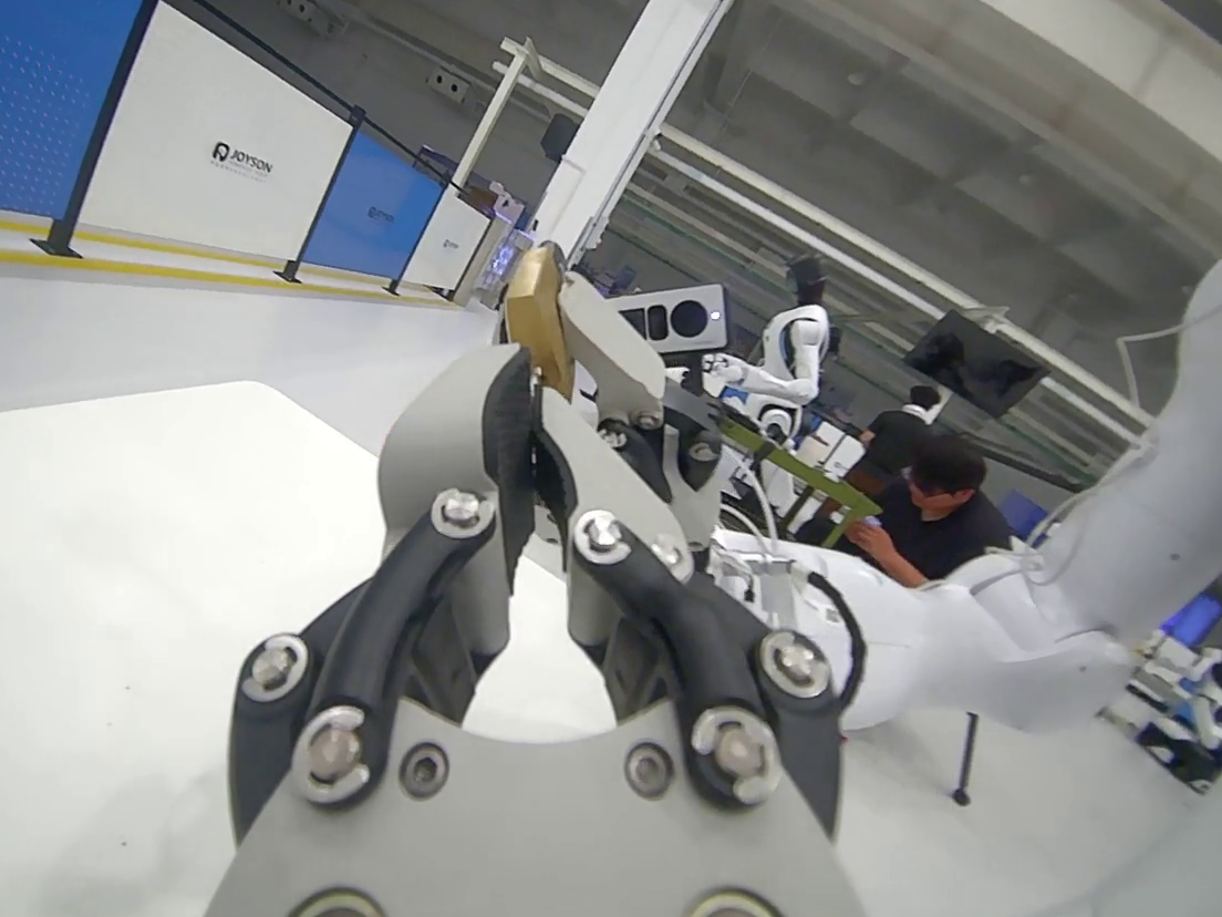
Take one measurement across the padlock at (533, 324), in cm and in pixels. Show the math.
Physical span ~ 1.6 cm
Endpoints: (501, 328), (561, 321)
Span in pixels = sqrt((561 - 501)**2 + (328 - 321)**2) = 60 px
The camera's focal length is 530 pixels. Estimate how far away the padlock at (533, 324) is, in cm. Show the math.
Distance from the camera = focal length * physical span / span in pixels = 530 * 1.6 / 60 = 14.1 cm
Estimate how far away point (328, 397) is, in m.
2.241
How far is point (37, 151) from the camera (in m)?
1.741
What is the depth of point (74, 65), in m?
1.695
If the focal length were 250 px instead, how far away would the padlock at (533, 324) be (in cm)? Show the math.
Distance from the camera = focal length * physical span / span in pixels = 250 * 1.6 / 60 = 6.7 cm
